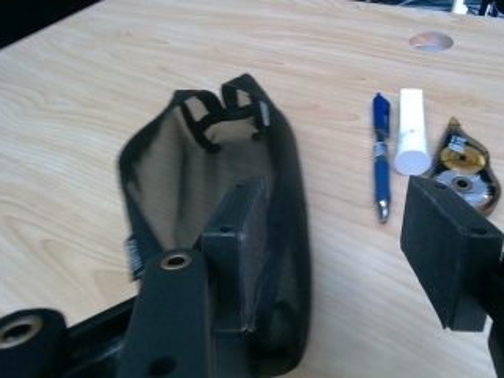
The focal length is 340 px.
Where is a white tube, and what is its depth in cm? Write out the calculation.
Position in the image: (413, 131)
Opposite edges: (397, 132), (426, 132)
Size in the image = 426 - 397 = 29 px
Physical size ~ 2.1 cm
Depth = focal length * physical size / size in the image = 340 * 2.1 / 29 = 24.6 cm
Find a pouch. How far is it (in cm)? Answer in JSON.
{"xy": [211, 189], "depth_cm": 26.5}
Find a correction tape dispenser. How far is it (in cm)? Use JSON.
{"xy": [465, 167], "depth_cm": 24.5}
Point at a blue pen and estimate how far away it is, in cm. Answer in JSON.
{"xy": [380, 155], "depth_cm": 26.6}
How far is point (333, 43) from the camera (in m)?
0.41
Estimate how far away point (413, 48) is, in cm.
39.0
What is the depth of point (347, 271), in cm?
21.6
